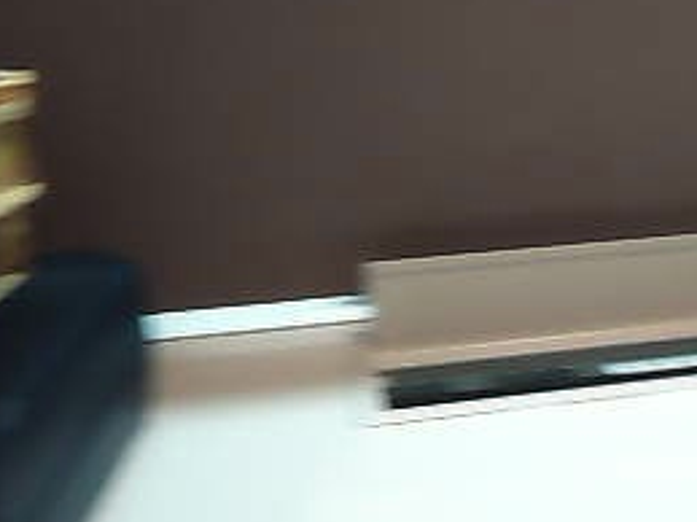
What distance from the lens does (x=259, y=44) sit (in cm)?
73.0

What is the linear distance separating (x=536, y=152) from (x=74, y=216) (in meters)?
0.28

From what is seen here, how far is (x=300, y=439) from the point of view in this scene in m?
0.65

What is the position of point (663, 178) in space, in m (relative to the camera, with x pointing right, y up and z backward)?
(0.203, 0.053, -0.773)

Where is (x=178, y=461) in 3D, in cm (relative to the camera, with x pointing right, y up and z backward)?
(-8.3, -10.1, -64.3)

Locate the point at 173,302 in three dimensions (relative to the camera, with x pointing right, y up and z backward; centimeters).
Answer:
(-10.6, -2.5, -78.7)

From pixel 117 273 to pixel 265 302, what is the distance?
16.1cm

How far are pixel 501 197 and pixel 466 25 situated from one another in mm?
113

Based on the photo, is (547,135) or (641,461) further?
(547,135)

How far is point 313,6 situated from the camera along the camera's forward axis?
0.72 metres

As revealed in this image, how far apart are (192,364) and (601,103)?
297mm

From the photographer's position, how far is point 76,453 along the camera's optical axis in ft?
1.83

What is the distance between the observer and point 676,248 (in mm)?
753

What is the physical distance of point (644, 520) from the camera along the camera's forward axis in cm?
54.3

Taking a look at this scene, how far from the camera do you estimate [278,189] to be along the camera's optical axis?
76.4 centimetres

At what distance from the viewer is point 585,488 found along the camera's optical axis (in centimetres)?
57.5

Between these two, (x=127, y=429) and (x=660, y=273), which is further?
(x=660, y=273)

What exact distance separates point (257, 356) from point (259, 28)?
0.20m

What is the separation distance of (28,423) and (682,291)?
1.378ft

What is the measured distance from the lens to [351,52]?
734mm
